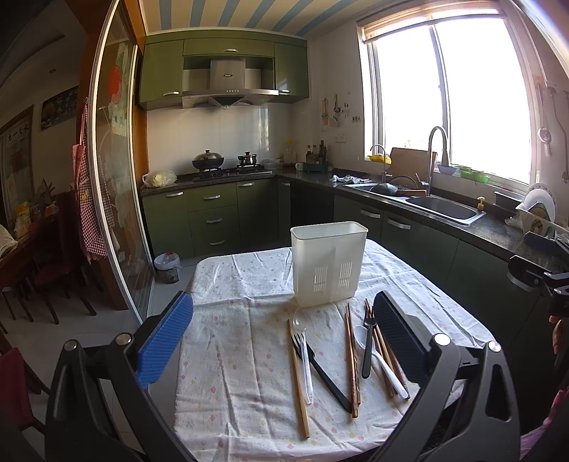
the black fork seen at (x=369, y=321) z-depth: 37 cm
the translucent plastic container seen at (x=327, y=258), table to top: 16 cm
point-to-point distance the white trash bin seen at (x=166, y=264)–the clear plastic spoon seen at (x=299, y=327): 163 cm
